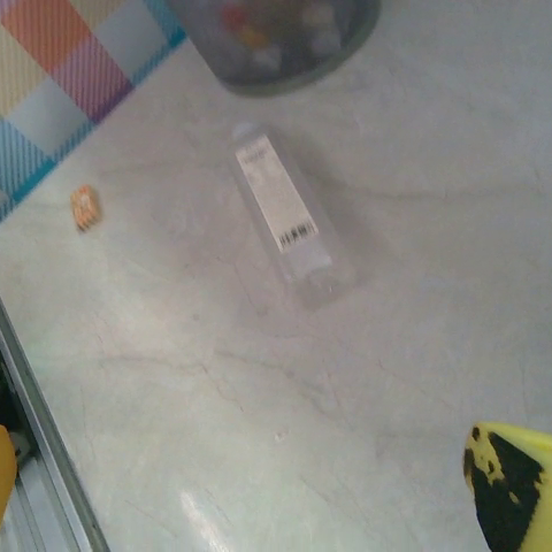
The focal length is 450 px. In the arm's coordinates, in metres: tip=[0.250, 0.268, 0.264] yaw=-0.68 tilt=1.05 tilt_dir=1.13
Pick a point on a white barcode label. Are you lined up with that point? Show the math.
White barcode label: at (288, 217)
Spot straight below the gripper: (387, 517)
Offset right in the picture ≈ -0.032 m
Offset up in the picture ≈ 0.210 m
Picture right, in the arm's axes = (cos(yaw), sin(yaw)) = (cos(-0.68), sin(-0.68)) = (0.778, -0.629)
Picture up, in the arm's axes = (-sin(yaw), cos(yaw)) = (0.629, 0.778)
Move = offset right * picture right + offset up * picture up = -0.032 * (0.778, -0.629) + 0.210 * (0.629, 0.778) = (0.107, 0.184) m
New position = tip + move = (0.250, 0.268) + (0.107, 0.184) = (0.357, 0.452) m
Distance to move = sqrt(0.107^2 + 0.184^2) = 0.213 m
Lined up (within 0.02 m)? 0.213 >= 0.02, so no
